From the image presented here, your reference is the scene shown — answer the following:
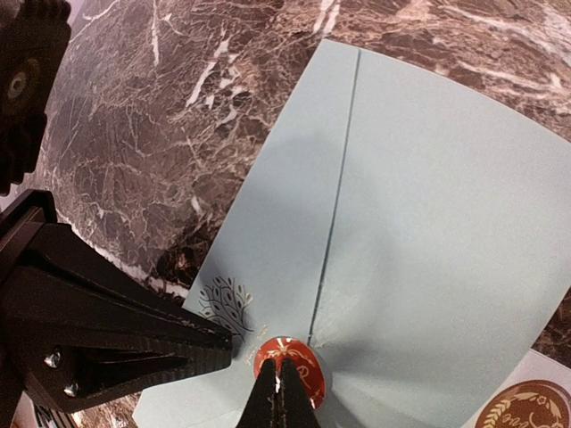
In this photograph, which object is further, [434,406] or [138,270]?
[138,270]

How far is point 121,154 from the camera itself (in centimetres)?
17.0

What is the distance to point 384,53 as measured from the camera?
9.1 cm

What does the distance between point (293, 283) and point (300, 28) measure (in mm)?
100

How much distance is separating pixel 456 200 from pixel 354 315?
0.148ft

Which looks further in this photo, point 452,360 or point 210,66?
point 210,66

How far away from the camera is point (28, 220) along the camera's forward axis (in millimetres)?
98

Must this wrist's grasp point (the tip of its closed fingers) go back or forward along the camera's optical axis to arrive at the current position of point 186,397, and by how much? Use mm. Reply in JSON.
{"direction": "forward", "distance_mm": 26}

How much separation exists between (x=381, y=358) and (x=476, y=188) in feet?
0.19

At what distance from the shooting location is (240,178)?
117 millimetres

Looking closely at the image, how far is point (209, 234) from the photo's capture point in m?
0.12

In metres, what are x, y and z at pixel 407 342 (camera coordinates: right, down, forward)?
(0.038, 0.037, 0.078)

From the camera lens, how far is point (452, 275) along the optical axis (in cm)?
7.4

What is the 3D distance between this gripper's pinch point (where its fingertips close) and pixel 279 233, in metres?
0.05

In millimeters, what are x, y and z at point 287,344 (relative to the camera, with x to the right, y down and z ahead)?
(3, 43, 96)

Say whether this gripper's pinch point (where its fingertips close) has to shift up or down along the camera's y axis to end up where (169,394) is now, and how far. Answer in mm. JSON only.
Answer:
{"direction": "down", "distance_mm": 37}

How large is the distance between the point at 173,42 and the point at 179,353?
0.551 ft

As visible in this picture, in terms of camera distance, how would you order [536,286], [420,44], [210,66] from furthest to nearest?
1. [210,66]
2. [420,44]
3. [536,286]

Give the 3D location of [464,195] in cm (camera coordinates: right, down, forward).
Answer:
(5.3, -0.5, 7.5)

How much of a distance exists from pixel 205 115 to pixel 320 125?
0.06 m

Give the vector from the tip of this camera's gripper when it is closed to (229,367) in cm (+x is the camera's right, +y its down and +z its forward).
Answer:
(-1.9, 0.8, 1.5)

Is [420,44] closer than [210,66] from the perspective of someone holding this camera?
Yes

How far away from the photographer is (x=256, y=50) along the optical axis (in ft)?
0.40

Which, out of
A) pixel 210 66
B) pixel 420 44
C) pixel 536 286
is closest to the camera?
pixel 536 286

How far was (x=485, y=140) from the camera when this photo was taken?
2.84 inches

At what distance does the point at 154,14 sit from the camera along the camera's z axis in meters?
0.18

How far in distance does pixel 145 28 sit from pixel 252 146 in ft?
0.52
